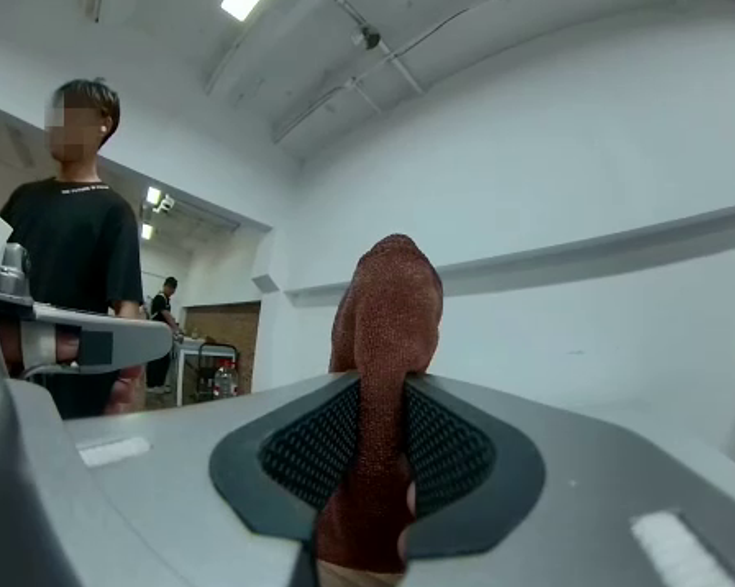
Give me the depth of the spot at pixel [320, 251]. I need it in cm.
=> 196.2 cm
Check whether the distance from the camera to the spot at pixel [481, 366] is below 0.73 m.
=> no
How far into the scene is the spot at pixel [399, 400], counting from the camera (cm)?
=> 10.6 cm
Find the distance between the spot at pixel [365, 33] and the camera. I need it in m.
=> 1.006 m
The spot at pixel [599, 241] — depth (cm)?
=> 77.1 cm
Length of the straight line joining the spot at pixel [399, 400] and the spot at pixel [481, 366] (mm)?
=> 1222 mm
